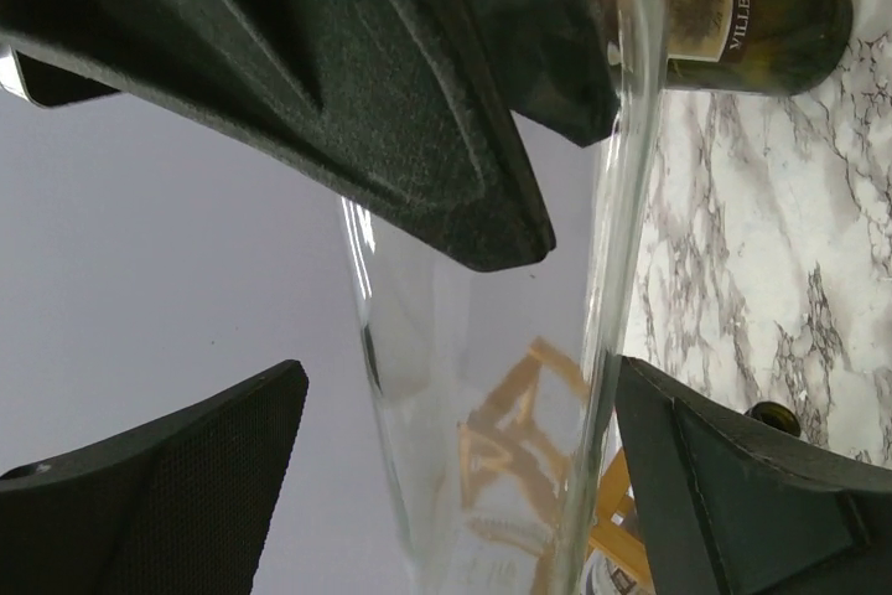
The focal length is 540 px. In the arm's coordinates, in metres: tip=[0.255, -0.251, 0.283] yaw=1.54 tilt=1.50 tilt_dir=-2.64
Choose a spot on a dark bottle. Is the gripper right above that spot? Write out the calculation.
Dark bottle: at (751, 46)
Spot straight below the gripper: right of the image
Error right in the image ≈ -0.118 m
Error up in the image ≈ 0.202 m
Image right, in the arm's axes = (cos(yaw), sin(yaw)) = (cos(1.54), sin(1.54)) = (0.031, 1.000)
Image up, in the arm's axes = (-sin(yaw), cos(yaw)) = (-1.000, 0.031)
Move = error right × image right + error up × image up = -0.118 × (0.031, 1.000) + 0.202 × (-1.000, 0.031) = (-0.206, -0.112) m
New position = tip + move = (0.255, -0.251) + (-0.206, -0.112) = (0.049, -0.363) m
Distance to move = √((-0.206)² + (-0.112)²) = 0.234 m
Lined up (within 0.02 m)? 0.234 ≥ 0.02, so no
